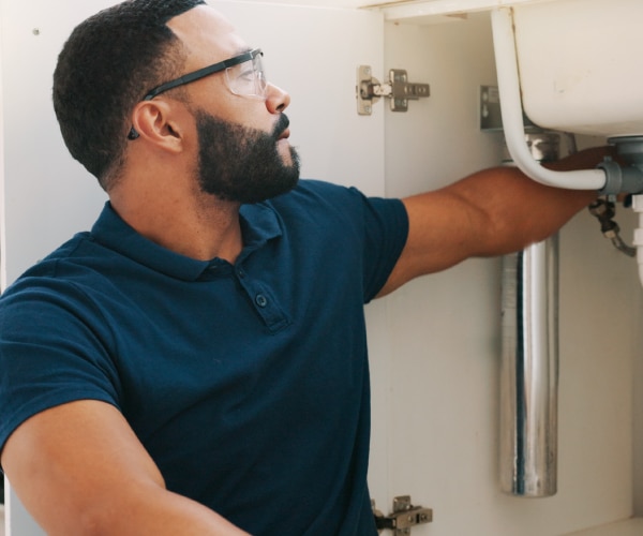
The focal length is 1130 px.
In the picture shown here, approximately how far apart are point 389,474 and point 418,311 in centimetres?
23

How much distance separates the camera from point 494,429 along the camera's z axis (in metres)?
1.67

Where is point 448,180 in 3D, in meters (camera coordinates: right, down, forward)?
(0.18, -0.12, 1.58)

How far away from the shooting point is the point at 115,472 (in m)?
1.00

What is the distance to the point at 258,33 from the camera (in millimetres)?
1371

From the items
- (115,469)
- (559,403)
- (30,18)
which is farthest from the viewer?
(559,403)

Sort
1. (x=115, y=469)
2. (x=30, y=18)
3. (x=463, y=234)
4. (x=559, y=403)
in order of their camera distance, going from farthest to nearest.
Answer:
(x=559, y=403) → (x=463, y=234) → (x=30, y=18) → (x=115, y=469)

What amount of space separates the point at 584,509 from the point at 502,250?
54cm

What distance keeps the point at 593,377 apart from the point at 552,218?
41 cm

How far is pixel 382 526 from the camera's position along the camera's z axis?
152cm

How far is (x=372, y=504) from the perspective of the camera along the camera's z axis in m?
1.52

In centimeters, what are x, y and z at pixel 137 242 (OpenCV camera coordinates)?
(-20, -3, 121)

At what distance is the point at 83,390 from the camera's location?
1.03 metres

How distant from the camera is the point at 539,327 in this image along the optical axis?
1.59 m

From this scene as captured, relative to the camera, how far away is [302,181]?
4.59ft

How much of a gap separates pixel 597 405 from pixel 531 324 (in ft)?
1.02

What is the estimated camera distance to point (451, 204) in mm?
1461

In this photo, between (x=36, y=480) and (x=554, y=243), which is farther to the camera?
(x=554, y=243)

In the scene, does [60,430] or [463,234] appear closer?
[60,430]

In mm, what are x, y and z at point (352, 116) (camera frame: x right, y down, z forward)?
(40, -197, 1462)

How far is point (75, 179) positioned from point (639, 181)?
691 millimetres

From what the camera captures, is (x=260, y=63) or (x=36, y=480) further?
(x=260, y=63)

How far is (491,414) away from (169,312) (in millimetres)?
651
